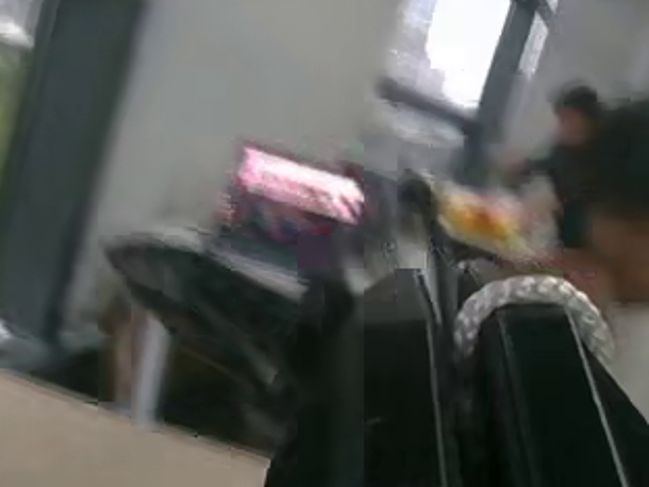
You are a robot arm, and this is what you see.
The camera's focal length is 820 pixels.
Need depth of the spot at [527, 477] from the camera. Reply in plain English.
Approximately 62 millimetres.
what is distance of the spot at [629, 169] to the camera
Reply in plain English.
It's 860 millimetres away.
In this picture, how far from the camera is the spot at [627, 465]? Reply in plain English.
63 millimetres.
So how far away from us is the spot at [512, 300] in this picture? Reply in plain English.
I'd say 80 millimetres.
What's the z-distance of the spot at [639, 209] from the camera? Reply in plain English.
About 862 millimetres.
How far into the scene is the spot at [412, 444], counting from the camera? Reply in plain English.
It's roughly 63 millimetres from the lens.
